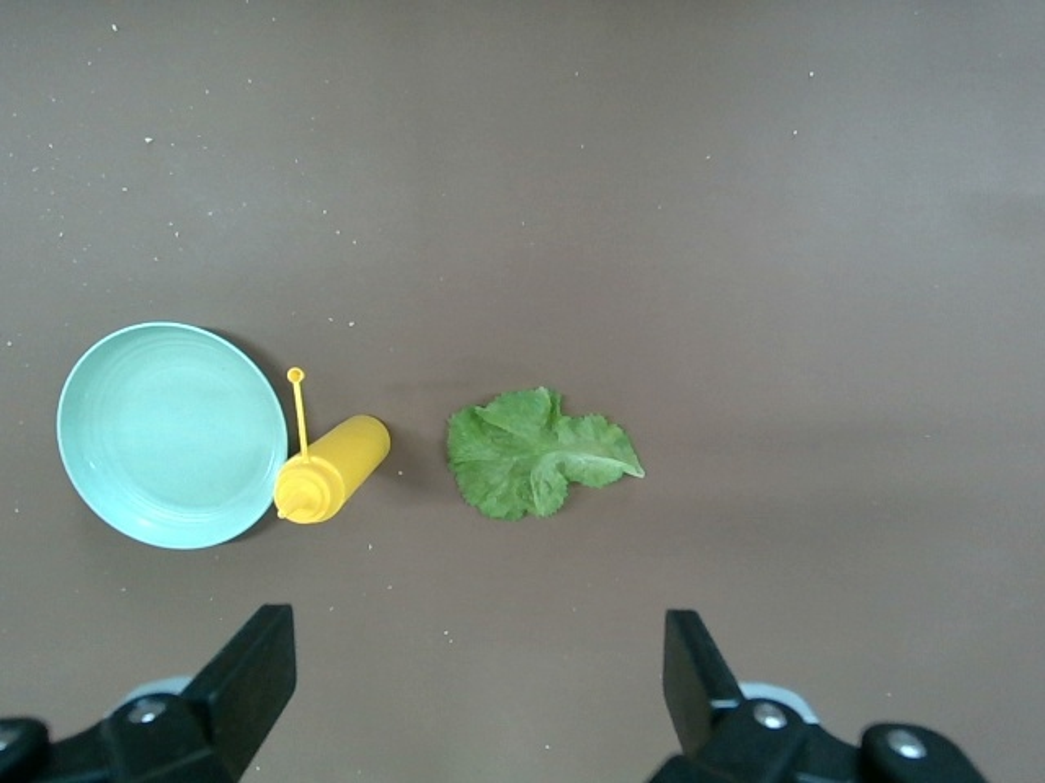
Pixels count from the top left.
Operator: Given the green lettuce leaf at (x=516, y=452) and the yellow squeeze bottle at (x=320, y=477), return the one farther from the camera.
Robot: the green lettuce leaf
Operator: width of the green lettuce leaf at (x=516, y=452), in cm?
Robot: 14.1 centimetres
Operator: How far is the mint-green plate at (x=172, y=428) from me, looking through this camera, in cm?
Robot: 55.2 centimetres
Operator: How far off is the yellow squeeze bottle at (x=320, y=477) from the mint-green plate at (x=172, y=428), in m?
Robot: 0.231 metres
